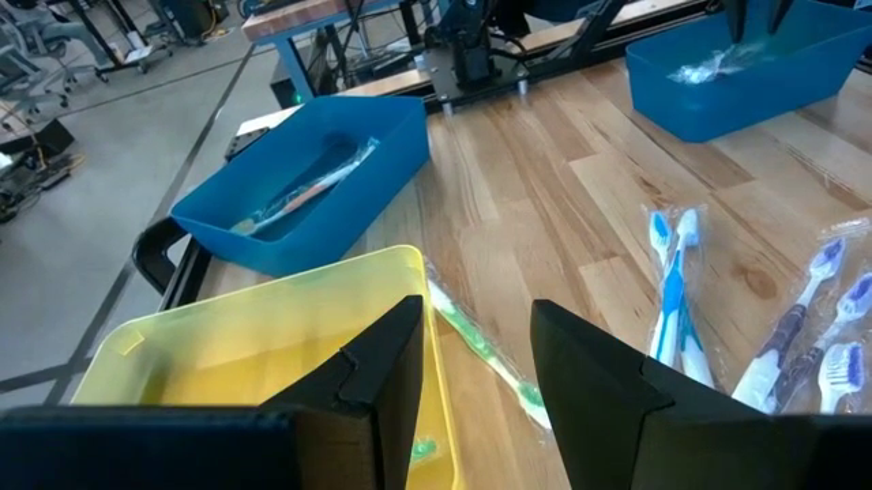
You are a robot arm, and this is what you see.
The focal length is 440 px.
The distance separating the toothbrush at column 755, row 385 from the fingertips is 22 cm.
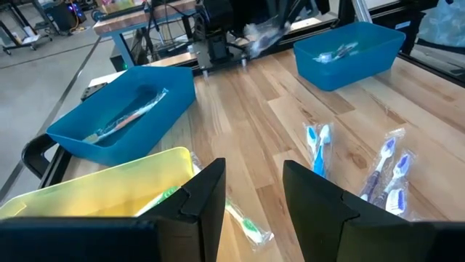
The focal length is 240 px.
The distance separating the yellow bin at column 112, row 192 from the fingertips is 31 cm.
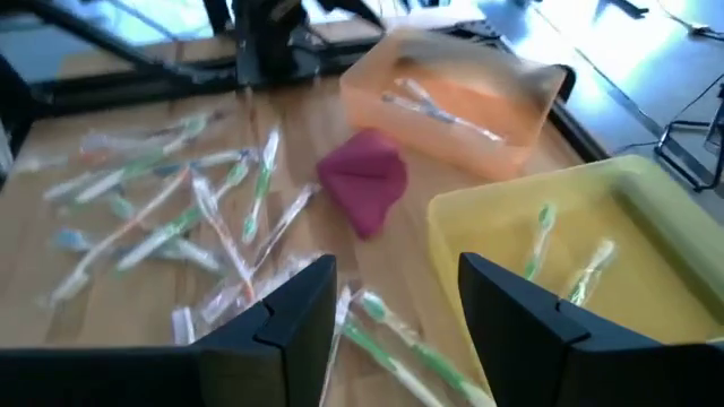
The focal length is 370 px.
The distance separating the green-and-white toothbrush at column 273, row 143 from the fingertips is 42 cm.
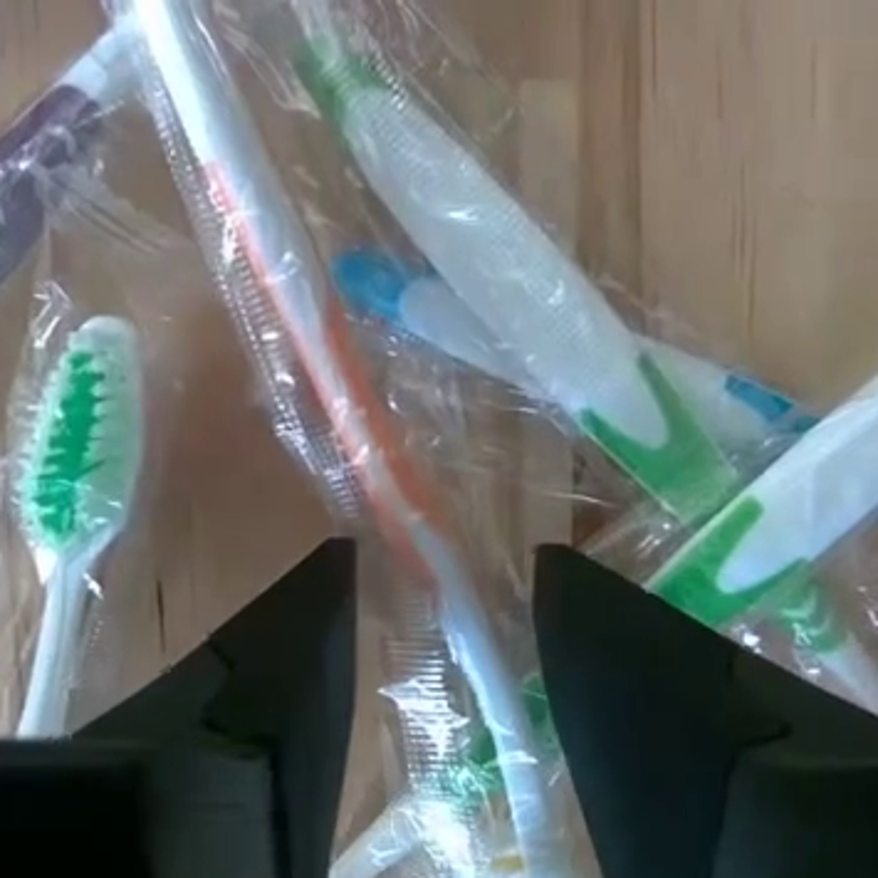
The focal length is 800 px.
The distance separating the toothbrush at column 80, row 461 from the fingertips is 5 cm.
